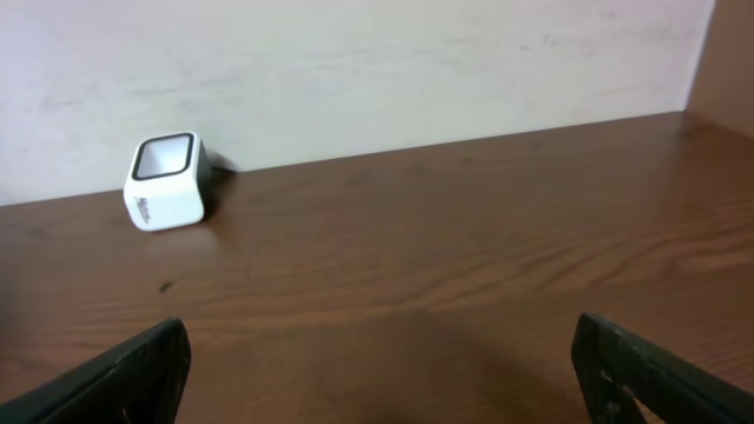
Looking at the image, does the small white scanner @ (166, 192) sit to the right of the end effector?
Answer: no
How much does the wrist need to advance for the fingertips to be even with the small white scanner @ (166, 192)?
Answer: 0.35 metres
